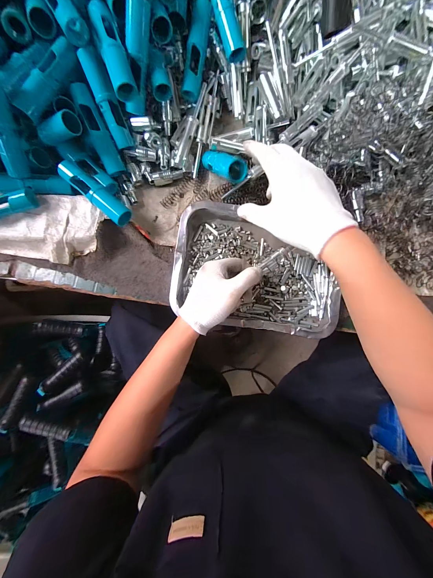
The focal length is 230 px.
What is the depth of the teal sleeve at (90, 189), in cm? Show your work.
Endpoints: (60, 162), (129, 222)
True size: about 14.0 cm
Size in the image = sqrt((129 - 60)^2 + (222 - 162)^2) = 91 px
Distance from the camera = focal length * true size / size in the image = 230 * 14.0 / 91 = 35.4 cm
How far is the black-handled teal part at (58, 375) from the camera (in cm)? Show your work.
Endpoints: (39, 395), (82, 356)
True size: about 12.2 cm
Size in the image = sqrt((82 - 39)^2 + (395 - 356)^2) = 58 px
Distance from the camera = focal length * true size / size in the image = 230 * 12.2 / 58 = 48.4 cm
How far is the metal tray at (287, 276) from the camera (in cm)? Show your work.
Endpoints: (172, 265), (340, 292)
True size: about 26.8 cm
Size in the image = sqrt((340 - 172)^2 + (292 - 265)^2) = 170 px
Distance from the camera = focal length * true size / size in the image = 230 * 26.8 / 170 = 36.3 cm
